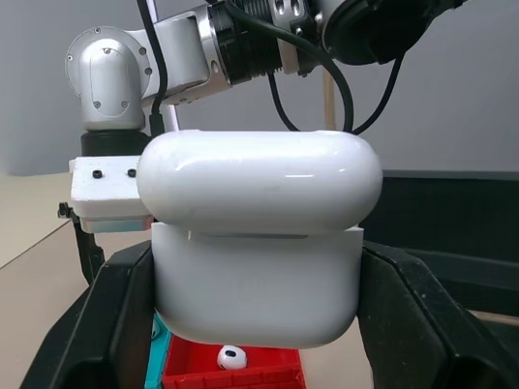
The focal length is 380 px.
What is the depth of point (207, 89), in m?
0.28
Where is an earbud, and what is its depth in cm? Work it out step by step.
Position in the image: (232, 357)
Edge pixels: (218, 358), (246, 358)
Apparent span = 246 − 218 = 28 px
True span ≈ 1.7 cm
Distance from the camera = focal length × true span / apparent span = 380 × 1.7 / 28 = 23.1 cm
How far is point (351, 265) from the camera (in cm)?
8.7
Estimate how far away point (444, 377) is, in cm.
5.9
